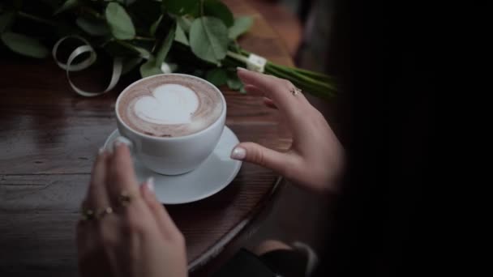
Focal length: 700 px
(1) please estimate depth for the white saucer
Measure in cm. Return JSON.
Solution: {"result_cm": 69.7}
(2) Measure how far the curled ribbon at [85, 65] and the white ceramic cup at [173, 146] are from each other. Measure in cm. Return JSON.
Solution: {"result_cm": 24.3}
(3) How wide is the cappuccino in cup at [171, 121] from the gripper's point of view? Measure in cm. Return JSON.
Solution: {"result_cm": 9.7}
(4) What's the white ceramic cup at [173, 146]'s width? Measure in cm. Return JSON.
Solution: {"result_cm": 9.5}
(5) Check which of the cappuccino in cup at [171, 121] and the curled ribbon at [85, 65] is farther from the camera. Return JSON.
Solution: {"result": "curled ribbon"}
